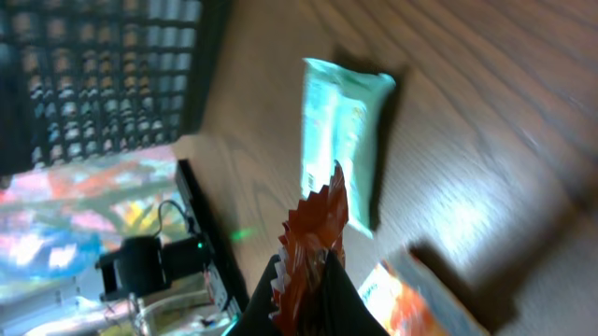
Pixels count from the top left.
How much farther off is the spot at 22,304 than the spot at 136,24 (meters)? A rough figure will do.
0.08 meters
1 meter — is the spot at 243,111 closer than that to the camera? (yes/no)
yes
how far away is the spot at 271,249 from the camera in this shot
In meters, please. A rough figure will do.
0.39 meters
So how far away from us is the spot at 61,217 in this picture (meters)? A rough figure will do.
1.09 meters
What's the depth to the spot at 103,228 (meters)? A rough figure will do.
1.22 meters
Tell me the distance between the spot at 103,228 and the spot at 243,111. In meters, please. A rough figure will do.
1.13 meters
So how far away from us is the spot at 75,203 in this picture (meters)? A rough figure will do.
1.08 meters
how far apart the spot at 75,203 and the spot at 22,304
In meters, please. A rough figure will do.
0.77 meters
